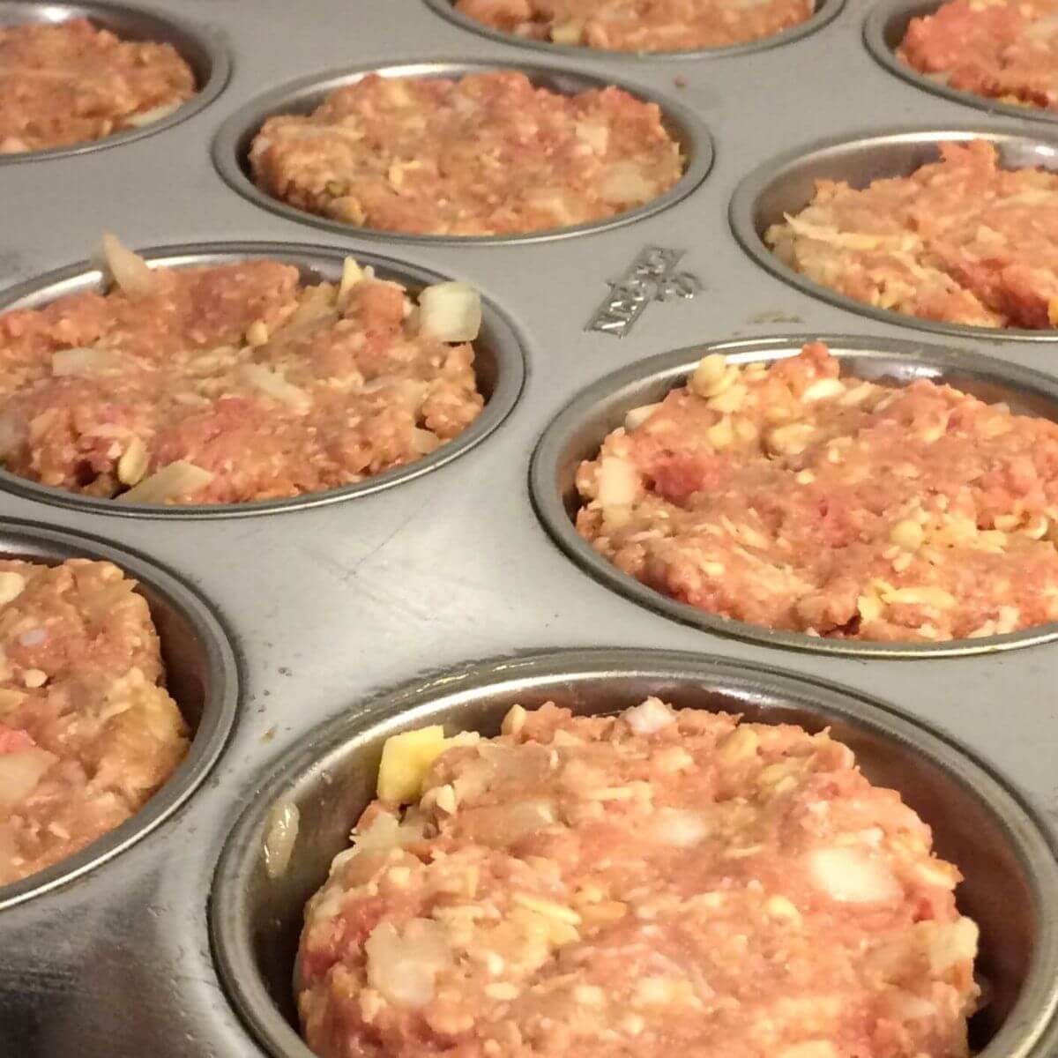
i need the depth for the diced onion piece at (169, 483)
Give it in cm. Leave out the unit.

29.7

i need the depth for the raw ground meat at (465, 157)
Give it in cm. Leave out the unit.

36.8

i need the depth for the point at (635, 671)
Give it in cm. Leave out the unit.

27.0

